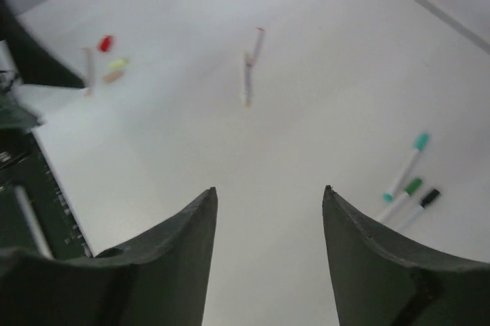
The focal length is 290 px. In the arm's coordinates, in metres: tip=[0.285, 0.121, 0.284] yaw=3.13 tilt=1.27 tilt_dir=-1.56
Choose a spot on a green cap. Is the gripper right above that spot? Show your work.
Green cap: at (414, 185)
Going straight down, the gripper lands at: (289, 249)
Offset right in the picture: about 0.182 m
Offset up in the picture: about 0.086 m
Picture right, in the arm's axes = (cos(yaw), sin(yaw)) = (cos(3.13), sin(3.13)) = (-1.000, 0.012)
Picture up, in the arm's axes = (-sin(yaw), cos(yaw)) = (-0.012, -1.000)
Move = offset right * picture right + offset up * picture up = 0.182 * (-1.000, 0.012) + 0.086 * (-0.012, -1.000) = (-0.183, -0.084) m
Goal = tip + move = (0.285, 0.121) + (-0.183, -0.084) = (0.102, 0.037) m
Length of the move = sqrt((-0.183)^2 + (-0.084)^2) = 0.201 m
Lined up (within 0.02 m)? 0.201 >= 0.02, so no
